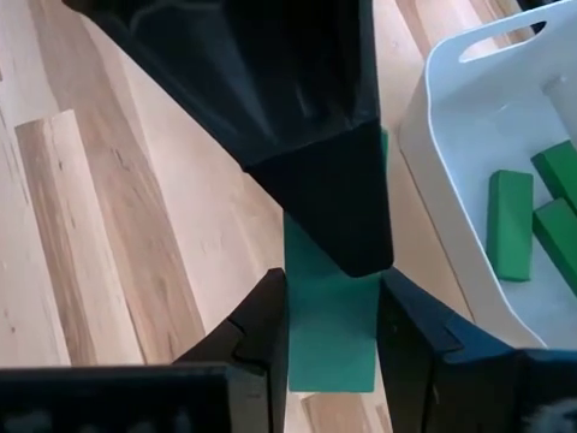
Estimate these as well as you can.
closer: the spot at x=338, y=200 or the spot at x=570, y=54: spot at x=338, y=200
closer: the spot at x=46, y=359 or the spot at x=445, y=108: spot at x=46, y=359
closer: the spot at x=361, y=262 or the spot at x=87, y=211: spot at x=361, y=262
